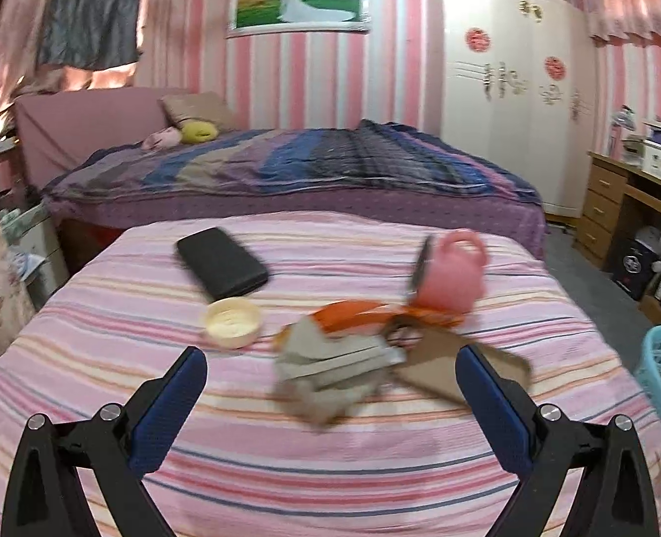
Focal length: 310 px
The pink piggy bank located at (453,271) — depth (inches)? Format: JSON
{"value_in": 10.6}
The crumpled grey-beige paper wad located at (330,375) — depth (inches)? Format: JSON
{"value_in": 8.2}
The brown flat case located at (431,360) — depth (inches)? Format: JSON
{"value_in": 9.8}
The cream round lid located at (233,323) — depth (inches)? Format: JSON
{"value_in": 11.3}
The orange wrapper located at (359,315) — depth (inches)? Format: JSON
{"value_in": 10.6}
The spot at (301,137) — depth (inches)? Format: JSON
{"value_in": 63.2}
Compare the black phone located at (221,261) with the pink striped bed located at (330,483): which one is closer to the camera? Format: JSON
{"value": "pink striped bed"}
